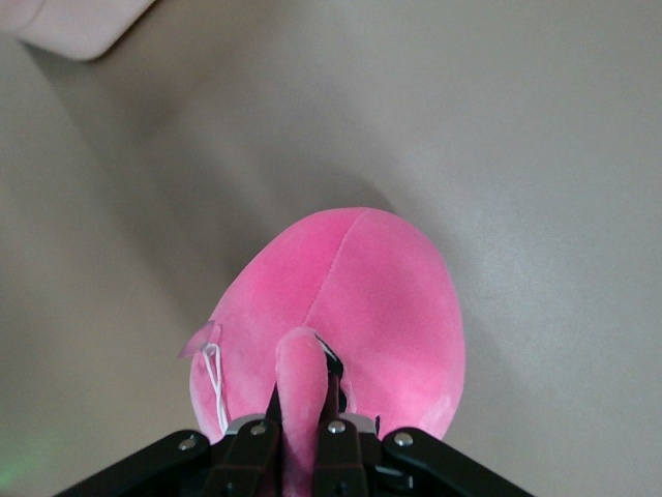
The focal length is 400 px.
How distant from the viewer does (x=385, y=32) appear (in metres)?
0.369

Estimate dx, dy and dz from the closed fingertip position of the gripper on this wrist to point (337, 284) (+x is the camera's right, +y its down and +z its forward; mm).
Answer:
(13, -43, 31)

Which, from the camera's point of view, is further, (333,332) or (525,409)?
(525,409)

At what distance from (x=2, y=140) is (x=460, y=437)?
623mm

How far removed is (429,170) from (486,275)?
108mm

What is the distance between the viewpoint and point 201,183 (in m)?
0.425

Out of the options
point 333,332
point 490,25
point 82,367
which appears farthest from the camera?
point 82,367

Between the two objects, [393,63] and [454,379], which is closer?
[454,379]

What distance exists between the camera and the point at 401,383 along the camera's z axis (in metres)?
0.184

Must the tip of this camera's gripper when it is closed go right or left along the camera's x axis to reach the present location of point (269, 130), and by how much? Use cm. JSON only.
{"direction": "left", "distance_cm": 5.4}

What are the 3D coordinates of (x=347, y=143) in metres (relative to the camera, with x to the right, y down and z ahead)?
(0.013, -0.102, 0.383)

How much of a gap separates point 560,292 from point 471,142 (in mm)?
151

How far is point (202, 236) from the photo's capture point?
0.427 m

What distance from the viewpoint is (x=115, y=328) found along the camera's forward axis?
1.512 feet

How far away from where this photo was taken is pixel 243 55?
0.406 meters

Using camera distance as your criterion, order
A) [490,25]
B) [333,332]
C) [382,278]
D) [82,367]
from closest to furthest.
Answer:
1. [333,332]
2. [382,278]
3. [490,25]
4. [82,367]

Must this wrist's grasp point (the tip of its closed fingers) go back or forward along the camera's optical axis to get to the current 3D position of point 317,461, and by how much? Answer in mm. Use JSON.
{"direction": "back", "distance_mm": 67}

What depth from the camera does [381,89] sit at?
0.373m

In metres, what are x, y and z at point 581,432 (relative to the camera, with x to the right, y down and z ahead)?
(0.215, 0.157, 0.342)

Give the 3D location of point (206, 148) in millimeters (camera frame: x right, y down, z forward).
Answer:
(-134, -107, 422)

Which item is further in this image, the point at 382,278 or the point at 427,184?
the point at 427,184

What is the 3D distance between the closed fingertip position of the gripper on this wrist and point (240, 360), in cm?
3.6

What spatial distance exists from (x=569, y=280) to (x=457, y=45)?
0.746 ft

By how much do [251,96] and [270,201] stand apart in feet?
0.355

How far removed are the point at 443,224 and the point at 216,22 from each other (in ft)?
1.019

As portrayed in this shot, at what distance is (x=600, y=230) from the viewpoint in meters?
0.332

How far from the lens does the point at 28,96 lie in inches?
18.83
